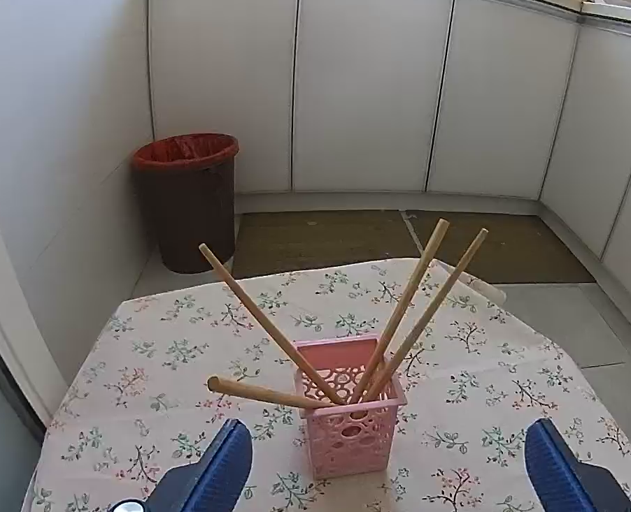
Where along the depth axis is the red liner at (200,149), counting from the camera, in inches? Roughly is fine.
The depth is 44 inches.
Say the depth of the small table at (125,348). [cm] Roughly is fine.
I'd estimate 48 centimetres.
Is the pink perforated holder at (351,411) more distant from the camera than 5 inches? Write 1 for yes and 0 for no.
1
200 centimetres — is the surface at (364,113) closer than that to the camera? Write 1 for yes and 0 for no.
1
